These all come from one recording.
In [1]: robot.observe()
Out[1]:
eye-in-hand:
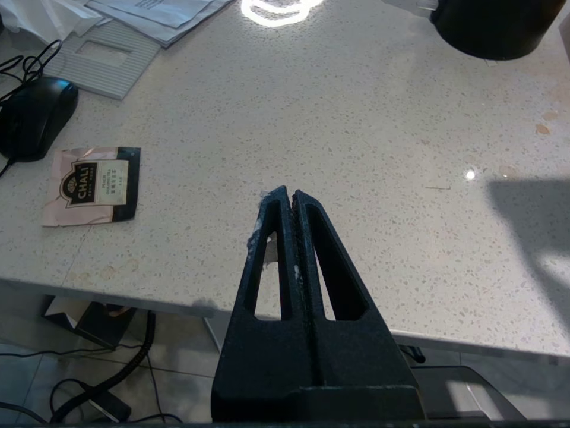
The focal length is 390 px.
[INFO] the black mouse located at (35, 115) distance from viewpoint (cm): 38.7
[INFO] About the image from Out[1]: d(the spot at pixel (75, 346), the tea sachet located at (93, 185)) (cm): 76.8
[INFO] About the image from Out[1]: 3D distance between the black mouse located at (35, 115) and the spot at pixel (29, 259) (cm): 15.5
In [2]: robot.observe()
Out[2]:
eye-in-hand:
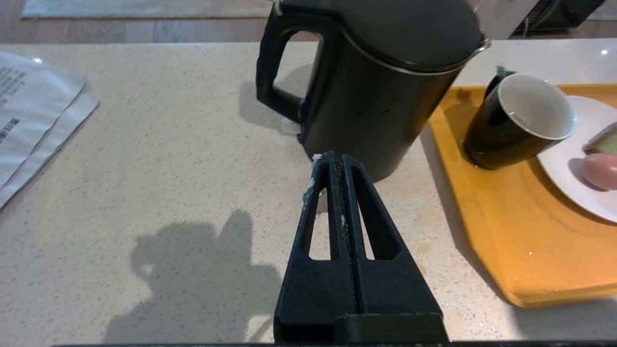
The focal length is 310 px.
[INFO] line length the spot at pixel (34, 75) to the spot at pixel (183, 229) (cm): 26.8
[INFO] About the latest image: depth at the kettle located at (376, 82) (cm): 24.6
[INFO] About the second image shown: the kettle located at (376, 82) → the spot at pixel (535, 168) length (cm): 31.7
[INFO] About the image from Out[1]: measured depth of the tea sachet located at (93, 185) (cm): 37.0
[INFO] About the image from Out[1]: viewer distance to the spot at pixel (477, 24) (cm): 47.8
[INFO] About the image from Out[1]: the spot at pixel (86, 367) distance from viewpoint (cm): 110.5
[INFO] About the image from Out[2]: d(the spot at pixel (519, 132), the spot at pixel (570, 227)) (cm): 16.5
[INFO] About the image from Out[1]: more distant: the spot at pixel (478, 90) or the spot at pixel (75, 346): spot at pixel (75, 346)
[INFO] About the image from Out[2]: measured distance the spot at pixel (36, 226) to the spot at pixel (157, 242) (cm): 11.7
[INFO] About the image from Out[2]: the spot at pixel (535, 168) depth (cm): 42.5
